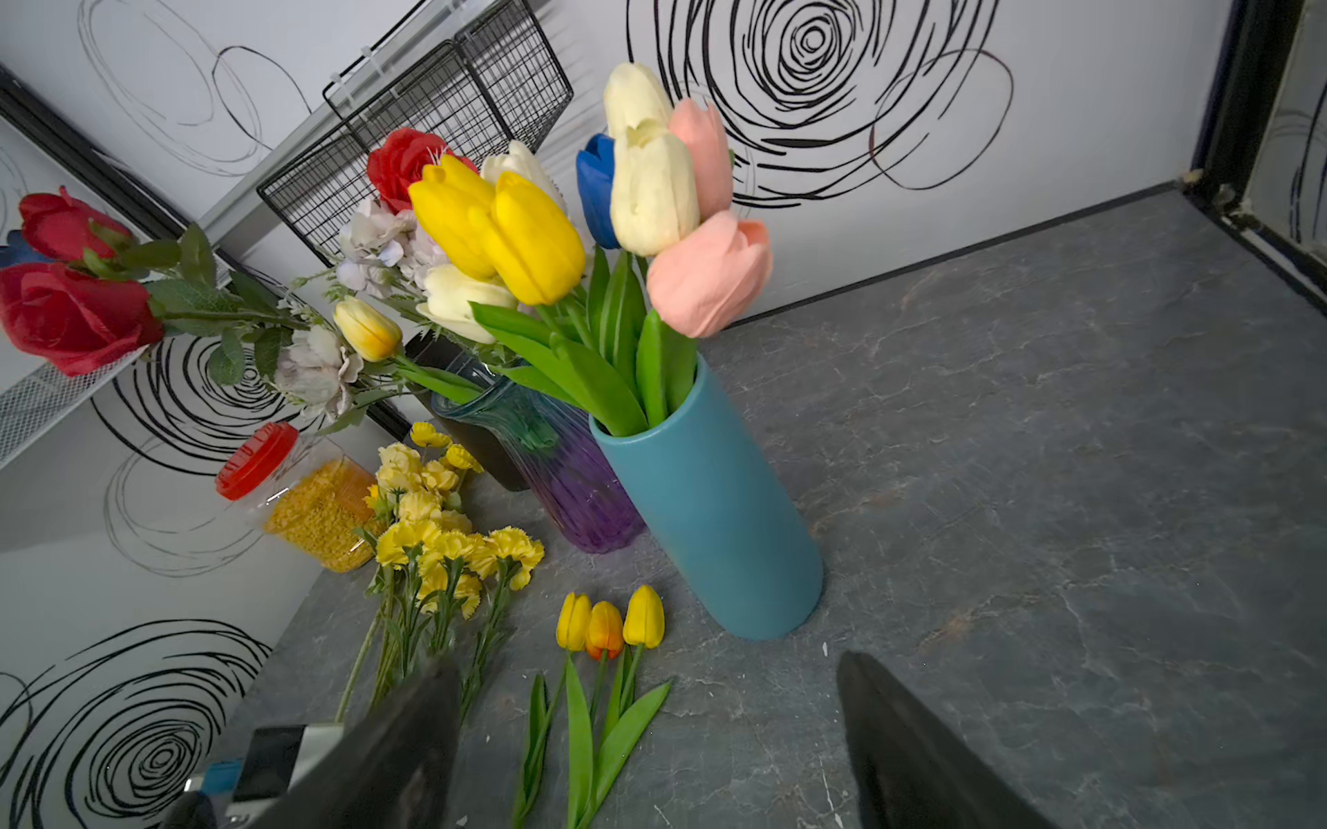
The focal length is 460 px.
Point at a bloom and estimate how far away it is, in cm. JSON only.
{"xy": [707, 278], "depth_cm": 15.9}
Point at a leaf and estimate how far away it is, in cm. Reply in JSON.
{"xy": [228, 355], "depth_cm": 31.4}
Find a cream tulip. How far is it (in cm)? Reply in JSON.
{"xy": [449, 289], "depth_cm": 20.7}
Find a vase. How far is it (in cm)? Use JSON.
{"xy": [702, 485], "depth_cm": 24.9}
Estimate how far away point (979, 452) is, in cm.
36.4
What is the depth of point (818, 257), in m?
0.577
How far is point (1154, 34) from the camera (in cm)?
39.0
